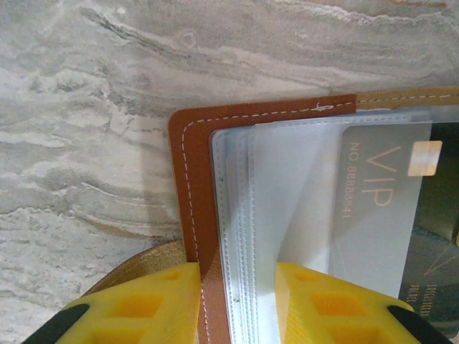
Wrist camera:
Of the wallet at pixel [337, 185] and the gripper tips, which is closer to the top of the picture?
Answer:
The wallet at pixel [337, 185].
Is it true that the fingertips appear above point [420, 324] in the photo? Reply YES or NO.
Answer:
YES.
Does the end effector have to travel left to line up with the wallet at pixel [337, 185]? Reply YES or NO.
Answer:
NO.
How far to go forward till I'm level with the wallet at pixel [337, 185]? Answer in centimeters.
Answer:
Approx. 0.6 cm.
